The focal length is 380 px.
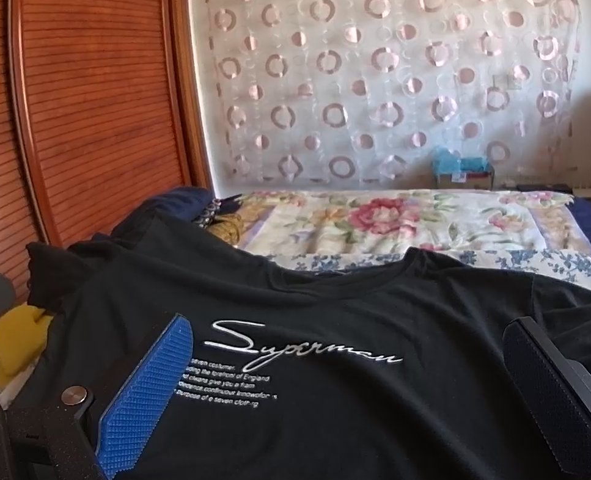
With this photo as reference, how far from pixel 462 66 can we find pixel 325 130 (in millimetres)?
894

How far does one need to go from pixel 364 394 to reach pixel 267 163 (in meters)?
2.210

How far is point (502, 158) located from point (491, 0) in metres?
0.919

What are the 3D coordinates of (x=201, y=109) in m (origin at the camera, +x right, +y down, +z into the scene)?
(-0.649, -0.862, 2.384)

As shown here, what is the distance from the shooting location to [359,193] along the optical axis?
5.179 ft

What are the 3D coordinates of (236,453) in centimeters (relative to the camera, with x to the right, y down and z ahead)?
(-5.0, 16.5, 25.7)

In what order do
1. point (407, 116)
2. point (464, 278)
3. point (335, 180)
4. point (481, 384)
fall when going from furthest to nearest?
point (335, 180) > point (407, 116) > point (464, 278) > point (481, 384)

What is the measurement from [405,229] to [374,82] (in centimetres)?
116.4

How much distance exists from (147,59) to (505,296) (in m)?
1.325

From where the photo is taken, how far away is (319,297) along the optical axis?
0.434 m

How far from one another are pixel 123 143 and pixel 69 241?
380 mm

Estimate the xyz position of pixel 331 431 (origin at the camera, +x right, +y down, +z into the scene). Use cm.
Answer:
(2.3, 14.9, 26.6)

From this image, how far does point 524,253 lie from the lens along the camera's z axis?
0.445m

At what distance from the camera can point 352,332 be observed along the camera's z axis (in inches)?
14.66

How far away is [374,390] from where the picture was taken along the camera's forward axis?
0.954 feet

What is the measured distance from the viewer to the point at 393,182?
218.2cm

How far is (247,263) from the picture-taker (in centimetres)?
49.8

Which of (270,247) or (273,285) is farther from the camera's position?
(270,247)

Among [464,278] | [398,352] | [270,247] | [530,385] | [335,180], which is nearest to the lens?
[530,385]

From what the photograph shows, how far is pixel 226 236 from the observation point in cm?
58.0

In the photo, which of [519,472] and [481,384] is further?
[481,384]

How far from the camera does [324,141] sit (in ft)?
7.254

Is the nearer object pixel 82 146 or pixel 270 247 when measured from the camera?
pixel 82 146
